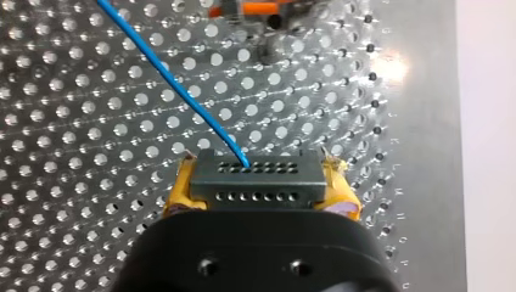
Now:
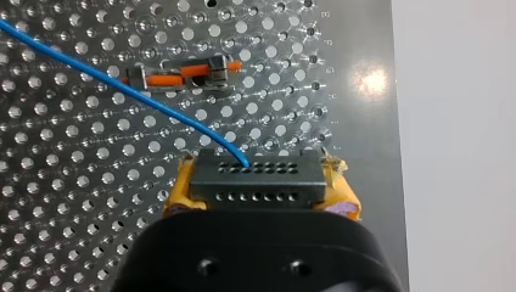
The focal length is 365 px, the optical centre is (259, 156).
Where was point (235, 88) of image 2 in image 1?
[284, 53]
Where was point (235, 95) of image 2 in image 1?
[283, 61]
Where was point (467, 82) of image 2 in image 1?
out of view
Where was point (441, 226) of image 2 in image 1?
[500, 199]
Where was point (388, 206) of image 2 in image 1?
[447, 177]
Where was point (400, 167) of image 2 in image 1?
[461, 135]
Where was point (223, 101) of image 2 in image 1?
[270, 68]
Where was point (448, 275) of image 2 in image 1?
[506, 251]
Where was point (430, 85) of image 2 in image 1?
[492, 46]
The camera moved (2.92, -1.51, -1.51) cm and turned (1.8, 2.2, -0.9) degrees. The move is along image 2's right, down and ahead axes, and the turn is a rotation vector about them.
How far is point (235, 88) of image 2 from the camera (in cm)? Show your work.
In image 1: (284, 53)
Lens distortion: small
Without the rotation = (284, 53) rotated by (-1.8, -2.2, 0.9) degrees = (271, 66)
Parallax in x = 271 − 235 = 36 px
Pixels from centre = 271 − 259 = 12 px
Depth = (focal length × move right − pixels from centre × move ahead) ÷ parallax = (365 × 2.92 − 12 × (-1.51)) ÷ 36 = (1065.8 − (-18.12)) ÷ 36 = 1083.92 ÷ 36 = 30.1 cm
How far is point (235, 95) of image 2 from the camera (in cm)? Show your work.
In image 1: (283, 61)
Lens distortion: small
Without the rotation = (283, 61) rotated by (-1.8, -2.2, 0.9) degrees = (270, 74)
Parallax in x = 270 − 235 = 35 px
Pixels from centre = 270 − 259 = 11 px
Depth = (focal length × move right − pixels from centre × move ahead) ÷ parallax = (365 × 2.92 − 11 × (-1.51)) ÷ 35 = (1065.8 − (-16.61)) ÷ 35 = 1082.41 ÷ 35 = 30.9 cm
